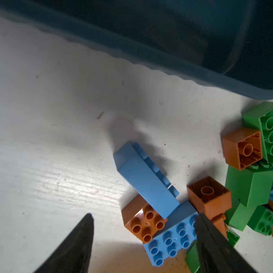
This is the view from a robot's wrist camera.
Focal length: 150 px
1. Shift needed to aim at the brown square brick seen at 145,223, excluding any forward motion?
Right: 0.3 cm / down: 5.0 cm.
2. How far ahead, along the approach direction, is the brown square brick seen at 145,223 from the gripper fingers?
Roughly 3.4 cm.
